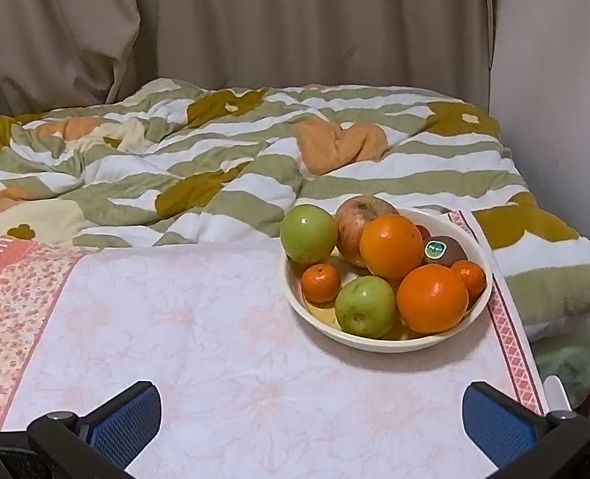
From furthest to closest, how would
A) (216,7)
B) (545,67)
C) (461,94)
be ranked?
(461,94)
(216,7)
(545,67)

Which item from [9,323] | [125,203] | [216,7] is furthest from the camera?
[216,7]

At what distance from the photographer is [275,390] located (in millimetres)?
376

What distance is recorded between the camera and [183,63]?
1.496 meters

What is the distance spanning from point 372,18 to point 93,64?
91.4 cm

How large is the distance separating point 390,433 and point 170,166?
900 mm

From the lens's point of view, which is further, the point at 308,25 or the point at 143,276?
the point at 308,25

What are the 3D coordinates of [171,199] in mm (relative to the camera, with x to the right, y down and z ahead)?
(-247, -82, 932)

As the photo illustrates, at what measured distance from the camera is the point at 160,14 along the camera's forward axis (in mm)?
1365

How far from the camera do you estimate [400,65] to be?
5.028ft

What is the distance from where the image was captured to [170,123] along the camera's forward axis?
48.82 inches

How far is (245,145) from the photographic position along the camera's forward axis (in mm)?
1119

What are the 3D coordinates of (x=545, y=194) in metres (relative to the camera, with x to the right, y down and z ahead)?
(0.646, -0.125, 1.109)

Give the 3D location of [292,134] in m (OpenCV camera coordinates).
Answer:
(-0.007, -0.237, 1.054)

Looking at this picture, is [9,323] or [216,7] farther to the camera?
[216,7]

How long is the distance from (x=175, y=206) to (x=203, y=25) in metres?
0.818

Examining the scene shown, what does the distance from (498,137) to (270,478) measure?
1.101m

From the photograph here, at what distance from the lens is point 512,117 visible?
1.263 metres

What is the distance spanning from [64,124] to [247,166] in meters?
0.615

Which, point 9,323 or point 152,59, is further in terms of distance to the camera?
point 152,59

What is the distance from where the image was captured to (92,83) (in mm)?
1450

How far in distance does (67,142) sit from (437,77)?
1205 millimetres
